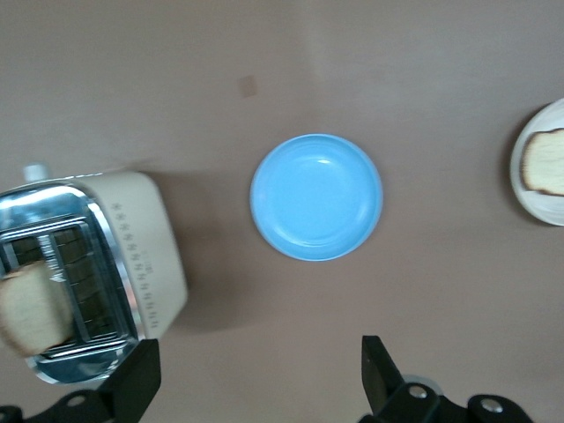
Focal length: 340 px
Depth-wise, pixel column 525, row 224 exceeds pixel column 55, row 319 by 0.149m.
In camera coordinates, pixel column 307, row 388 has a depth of 0.615m.
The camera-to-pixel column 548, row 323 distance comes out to 0.580m.
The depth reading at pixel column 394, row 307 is 0.581m.
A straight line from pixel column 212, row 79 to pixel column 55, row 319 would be 0.386m long.
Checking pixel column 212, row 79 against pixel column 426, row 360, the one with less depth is pixel column 212, row 79.
